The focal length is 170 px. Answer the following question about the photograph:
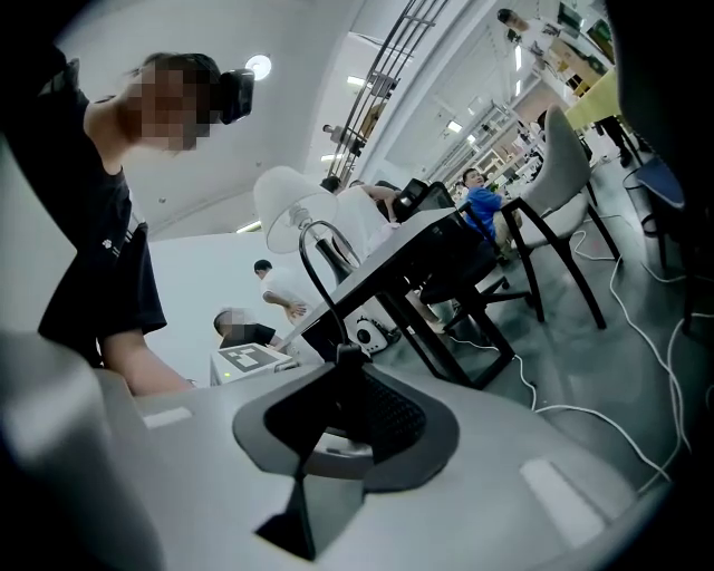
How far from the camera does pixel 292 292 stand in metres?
1.34

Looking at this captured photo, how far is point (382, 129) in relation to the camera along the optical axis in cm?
230.1

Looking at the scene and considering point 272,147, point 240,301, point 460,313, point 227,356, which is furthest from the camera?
point 272,147

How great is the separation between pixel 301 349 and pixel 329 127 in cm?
491.0

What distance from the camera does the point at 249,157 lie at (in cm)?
352.9

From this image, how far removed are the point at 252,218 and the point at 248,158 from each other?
7.576 ft

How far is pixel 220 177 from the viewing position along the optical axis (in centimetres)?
353.4

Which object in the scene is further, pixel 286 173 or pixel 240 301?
pixel 240 301

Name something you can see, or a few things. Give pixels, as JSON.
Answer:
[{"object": "lamp", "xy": [291, 210]}, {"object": "dark slab bench", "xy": [424, 247]}]

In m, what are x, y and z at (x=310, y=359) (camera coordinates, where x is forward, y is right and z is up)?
(1.844, -0.514, -0.907)

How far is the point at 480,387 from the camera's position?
1.918ft

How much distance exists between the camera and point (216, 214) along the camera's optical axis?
4377 millimetres

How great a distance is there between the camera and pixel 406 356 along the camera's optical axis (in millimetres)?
1350

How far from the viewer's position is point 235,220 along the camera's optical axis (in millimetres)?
5051

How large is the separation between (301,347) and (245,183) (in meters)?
5.21

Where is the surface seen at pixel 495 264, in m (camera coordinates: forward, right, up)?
(0.672, 0.681, 0.085)

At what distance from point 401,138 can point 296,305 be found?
3.20 meters
